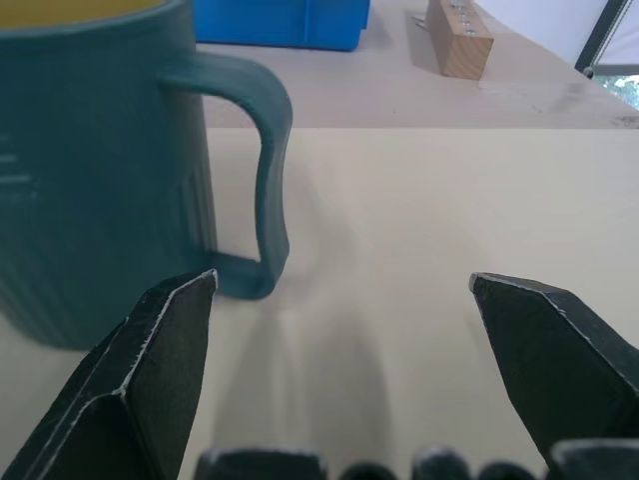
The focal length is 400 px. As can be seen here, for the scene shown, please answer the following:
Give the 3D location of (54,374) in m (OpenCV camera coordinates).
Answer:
(-0.076, 0.039, 0.113)

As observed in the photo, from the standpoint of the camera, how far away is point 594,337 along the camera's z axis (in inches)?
2.51

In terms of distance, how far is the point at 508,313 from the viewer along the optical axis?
0.085 m

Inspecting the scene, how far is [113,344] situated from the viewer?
0.064m

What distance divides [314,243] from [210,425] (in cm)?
7.8

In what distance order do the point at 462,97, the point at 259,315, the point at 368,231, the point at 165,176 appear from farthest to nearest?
the point at 462,97
the point at 368,231
the point at 259,315
the point at 165,176

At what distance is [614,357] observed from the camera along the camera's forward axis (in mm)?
60

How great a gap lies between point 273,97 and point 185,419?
7.2 centimetres

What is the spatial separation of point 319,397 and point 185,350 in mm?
52

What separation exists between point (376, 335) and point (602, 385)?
75mm

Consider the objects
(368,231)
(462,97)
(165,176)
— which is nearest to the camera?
(165,176)

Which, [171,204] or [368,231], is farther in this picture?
[368,231]

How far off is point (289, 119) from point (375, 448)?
9.0 centimetres

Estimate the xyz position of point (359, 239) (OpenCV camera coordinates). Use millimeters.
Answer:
(18, 0, 164)

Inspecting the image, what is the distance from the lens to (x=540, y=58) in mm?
371

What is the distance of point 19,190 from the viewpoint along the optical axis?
0.255ft

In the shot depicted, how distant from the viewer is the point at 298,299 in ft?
0.457

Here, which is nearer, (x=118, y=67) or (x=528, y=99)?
(x=118, y=67)

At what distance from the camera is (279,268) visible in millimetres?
130

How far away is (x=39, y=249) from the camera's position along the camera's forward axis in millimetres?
89

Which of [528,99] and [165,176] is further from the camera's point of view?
[528,99]

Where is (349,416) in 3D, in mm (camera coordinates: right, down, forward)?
(10, 50, 111)

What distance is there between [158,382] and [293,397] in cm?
5.8
